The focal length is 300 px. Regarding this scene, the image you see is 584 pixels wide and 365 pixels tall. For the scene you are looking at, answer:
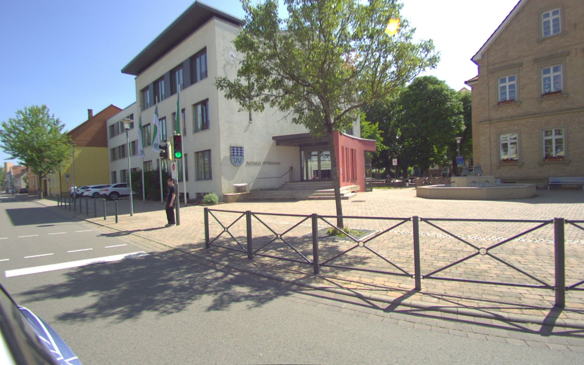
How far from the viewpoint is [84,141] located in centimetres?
4370

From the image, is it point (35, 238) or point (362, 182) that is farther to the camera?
point (362, 182)

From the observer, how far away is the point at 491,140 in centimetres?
2258

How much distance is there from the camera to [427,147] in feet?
128

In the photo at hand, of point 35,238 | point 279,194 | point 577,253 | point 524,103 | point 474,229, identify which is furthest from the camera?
point 524,103

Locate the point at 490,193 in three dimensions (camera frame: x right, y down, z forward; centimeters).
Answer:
(1006, 58, 1504)

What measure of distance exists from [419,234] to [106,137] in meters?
49.4

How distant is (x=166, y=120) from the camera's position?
24.2 meters

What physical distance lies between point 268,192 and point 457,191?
1089 centimetres

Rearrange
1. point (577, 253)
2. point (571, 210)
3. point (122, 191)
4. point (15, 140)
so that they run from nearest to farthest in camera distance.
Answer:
point (577, 253) → point (571, 210) → point (122, 191) → point (15, 140)

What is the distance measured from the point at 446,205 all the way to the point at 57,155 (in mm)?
43834

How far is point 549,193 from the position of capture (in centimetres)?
1697

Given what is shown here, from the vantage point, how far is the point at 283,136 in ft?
66.9

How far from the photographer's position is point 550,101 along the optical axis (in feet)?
65.9

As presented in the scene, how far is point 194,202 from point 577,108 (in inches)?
982

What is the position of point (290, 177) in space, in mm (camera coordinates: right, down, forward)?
(242, -286, 22953)

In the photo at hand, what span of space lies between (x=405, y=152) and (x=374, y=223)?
3520 centimetres

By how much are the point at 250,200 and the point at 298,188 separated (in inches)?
148

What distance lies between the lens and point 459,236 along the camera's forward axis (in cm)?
737

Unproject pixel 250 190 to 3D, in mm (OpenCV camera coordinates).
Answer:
(-2472, 623, 20471)

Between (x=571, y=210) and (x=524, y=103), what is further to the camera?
(x=524, y=103)

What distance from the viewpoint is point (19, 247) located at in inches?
296

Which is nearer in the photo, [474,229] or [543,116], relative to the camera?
[474,229]
